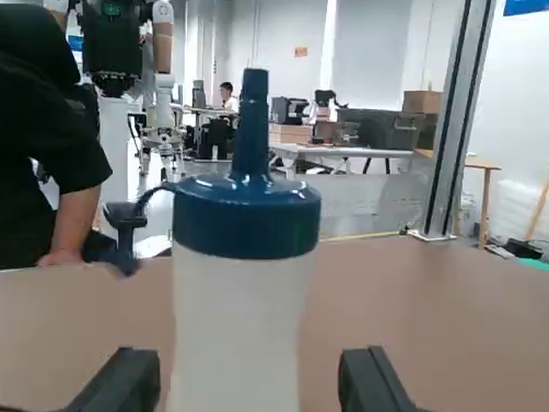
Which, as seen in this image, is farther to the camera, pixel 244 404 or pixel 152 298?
pixel 152 298

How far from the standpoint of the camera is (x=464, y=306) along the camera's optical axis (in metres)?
0.437

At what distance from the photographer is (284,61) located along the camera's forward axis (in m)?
6.218

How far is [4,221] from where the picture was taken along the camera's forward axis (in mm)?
812

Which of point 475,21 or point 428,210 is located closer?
point 475,21

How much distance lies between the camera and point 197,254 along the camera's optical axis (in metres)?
0.140

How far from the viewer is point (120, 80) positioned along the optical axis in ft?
6.058

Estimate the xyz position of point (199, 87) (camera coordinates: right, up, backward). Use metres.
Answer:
(-1.099, 1.733, -6.287)

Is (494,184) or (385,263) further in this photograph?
(494,184)

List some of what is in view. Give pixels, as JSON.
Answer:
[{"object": "transparent sauce bottle", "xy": [241, 327]}]

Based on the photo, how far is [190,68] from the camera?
6240 millimetres

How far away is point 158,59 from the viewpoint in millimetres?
1918

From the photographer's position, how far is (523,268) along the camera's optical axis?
0.569m

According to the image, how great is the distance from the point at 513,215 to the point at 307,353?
337.1 centimetres

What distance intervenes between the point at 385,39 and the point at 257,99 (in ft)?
17.562

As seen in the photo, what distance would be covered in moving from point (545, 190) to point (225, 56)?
4.790m

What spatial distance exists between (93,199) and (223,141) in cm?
508.1

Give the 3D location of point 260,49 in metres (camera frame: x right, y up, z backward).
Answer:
(-0.207, 2.386, -6.539)
